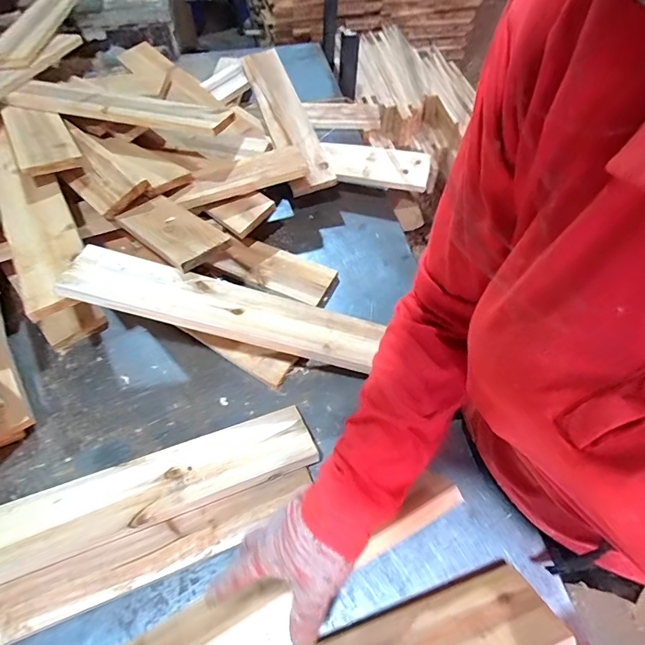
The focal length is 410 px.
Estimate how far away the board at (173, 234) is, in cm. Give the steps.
Endpoints: (115, 218), (230, 238)
Real size ≈ 15.8 cm
Apparent size = √((230 - 115)² + (238 - 218)²) = 117 px
Distance from the camera = focal length × real size / apparent size = 410 × 15.8 / 117 = 55.4 cm
